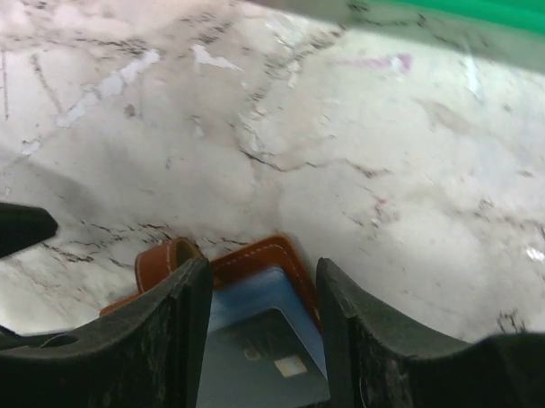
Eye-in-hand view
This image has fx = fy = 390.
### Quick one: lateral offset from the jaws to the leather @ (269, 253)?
right: 0.1 in

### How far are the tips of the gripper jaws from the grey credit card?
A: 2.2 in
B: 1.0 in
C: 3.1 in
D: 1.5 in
A

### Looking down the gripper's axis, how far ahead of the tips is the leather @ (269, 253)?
0.2 in

